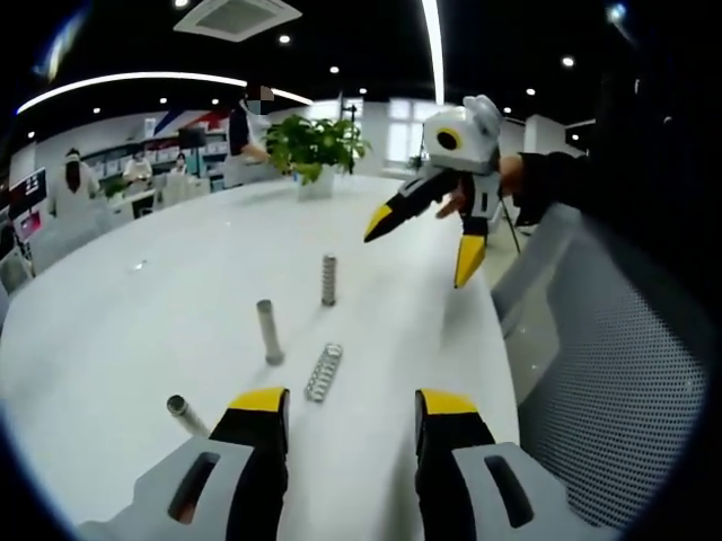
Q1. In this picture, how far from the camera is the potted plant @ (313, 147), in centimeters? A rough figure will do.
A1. 74 centimeters

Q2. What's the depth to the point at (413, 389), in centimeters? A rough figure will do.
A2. 17 centimeters

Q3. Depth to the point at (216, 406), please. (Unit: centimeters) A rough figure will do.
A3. 14 centimeters

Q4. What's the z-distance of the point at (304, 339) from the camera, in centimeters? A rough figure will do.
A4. 21 centimeters

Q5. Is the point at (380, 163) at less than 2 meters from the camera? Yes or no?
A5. No

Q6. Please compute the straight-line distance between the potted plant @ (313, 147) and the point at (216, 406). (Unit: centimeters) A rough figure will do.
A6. 82 centimeters

